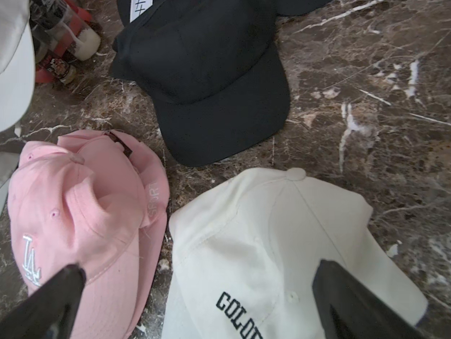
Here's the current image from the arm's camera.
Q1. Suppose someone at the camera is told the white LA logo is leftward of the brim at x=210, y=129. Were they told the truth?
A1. yes

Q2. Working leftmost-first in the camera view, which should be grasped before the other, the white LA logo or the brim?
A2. the white LA logo

